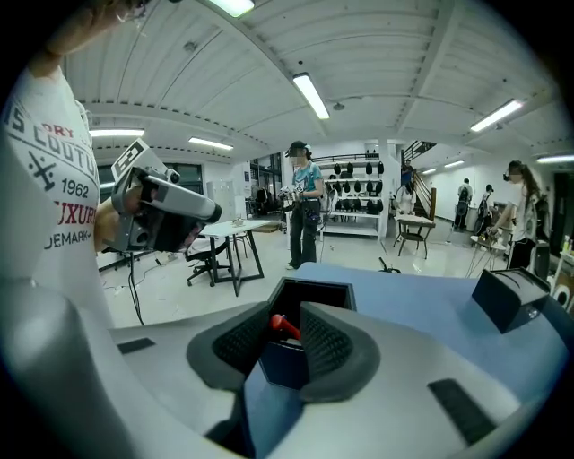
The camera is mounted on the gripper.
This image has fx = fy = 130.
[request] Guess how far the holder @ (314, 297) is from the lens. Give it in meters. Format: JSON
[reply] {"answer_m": 0.147}
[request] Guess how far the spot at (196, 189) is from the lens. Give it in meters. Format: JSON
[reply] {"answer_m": 3.720}
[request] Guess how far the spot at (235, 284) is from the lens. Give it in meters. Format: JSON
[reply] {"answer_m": 1.336}
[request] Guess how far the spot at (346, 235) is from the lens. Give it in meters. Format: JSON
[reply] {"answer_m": 3.414}
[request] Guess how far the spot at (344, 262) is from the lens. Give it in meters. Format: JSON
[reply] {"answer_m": 2.053}
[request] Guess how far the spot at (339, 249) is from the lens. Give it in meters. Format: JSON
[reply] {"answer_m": 2.562}
